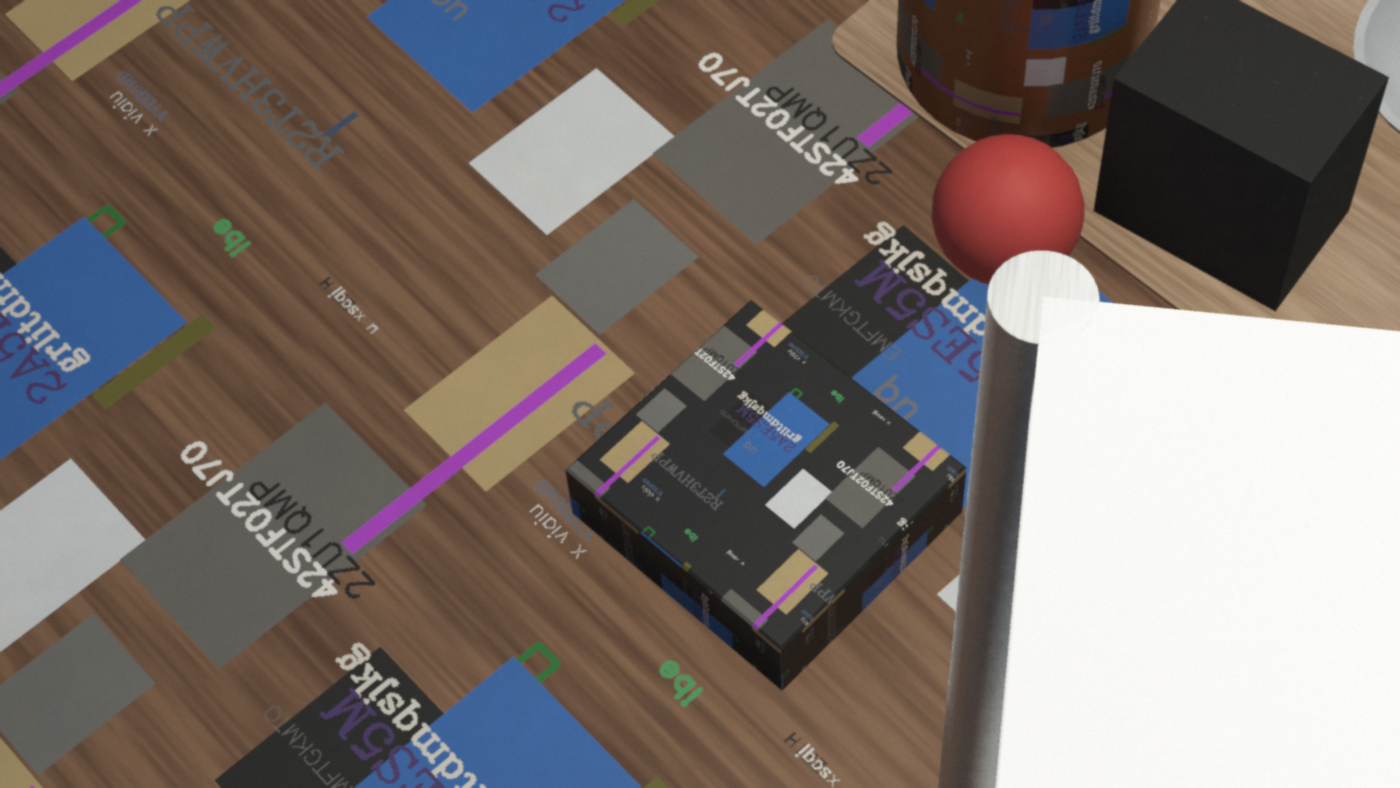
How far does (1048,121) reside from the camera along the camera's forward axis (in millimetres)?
814

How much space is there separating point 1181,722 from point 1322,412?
0.059m

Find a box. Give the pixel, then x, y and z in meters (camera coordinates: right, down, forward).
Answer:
(766, 492), at (0.018, 0.027, 0.747)

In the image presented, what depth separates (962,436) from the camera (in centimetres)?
78.5

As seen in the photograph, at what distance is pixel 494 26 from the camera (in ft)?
2.848

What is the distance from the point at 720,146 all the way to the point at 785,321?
67mm

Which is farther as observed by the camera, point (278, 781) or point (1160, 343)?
point (278, 781)

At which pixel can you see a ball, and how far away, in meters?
[1005, 204], 0.773 meters

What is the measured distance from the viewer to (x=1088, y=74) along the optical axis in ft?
2.620

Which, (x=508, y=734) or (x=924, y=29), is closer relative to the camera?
(x=508, y=734)

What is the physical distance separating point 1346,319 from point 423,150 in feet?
0.939

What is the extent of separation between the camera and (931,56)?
0.811 m

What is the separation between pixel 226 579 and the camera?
770mm

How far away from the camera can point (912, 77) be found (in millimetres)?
832

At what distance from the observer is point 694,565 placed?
73.6cm

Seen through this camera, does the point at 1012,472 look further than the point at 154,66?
No

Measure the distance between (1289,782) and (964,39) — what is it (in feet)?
1.392

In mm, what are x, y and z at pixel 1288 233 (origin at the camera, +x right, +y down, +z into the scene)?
(167, -46, 768)

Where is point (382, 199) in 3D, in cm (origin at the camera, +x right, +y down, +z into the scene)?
(-9.8, -6.0, 83.5)
